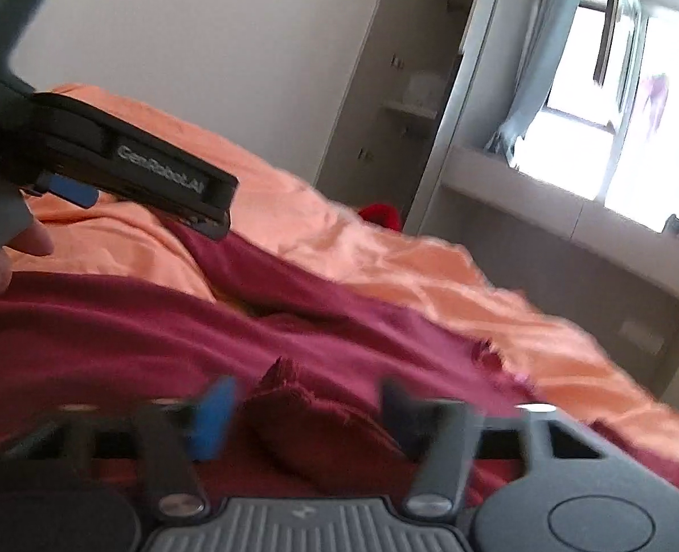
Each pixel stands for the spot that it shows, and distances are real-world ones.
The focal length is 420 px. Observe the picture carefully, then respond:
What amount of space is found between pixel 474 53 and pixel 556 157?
0.86 meters

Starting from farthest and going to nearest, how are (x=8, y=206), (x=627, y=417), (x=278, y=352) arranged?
(x=627, y=417), (x=278, y=352), (x=8, y=206)

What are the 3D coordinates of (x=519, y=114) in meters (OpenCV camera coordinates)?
(0.958, -0.840, 1.972)

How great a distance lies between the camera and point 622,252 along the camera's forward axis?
4.586 feet

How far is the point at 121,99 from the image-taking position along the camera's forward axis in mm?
766

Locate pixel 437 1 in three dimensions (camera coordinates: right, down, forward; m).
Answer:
(0.615, -1.625, 2.086)

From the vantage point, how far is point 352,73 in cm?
198.4

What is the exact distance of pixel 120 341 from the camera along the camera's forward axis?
178 mm

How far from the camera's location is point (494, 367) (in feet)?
1.29

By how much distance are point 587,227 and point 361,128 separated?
126.4cm

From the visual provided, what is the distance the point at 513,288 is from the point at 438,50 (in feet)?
4.82

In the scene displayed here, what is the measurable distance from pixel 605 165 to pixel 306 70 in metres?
1.69

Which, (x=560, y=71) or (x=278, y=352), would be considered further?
(x=560, y=71)

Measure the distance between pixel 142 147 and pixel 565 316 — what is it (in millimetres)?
2266

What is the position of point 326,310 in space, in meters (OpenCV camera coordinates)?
(-0.012, 0.032, 0.389)

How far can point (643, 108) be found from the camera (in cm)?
189.2

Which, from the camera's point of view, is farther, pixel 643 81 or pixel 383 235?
pixel 643 81

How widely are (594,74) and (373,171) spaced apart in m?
1.34

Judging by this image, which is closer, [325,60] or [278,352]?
[278,352]

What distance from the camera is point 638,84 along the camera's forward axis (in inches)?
71.16

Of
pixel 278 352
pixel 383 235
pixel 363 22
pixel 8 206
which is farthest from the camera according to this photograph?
pixel 363 22

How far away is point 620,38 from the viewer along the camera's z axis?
5.695 ft

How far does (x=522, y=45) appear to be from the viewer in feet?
6.50
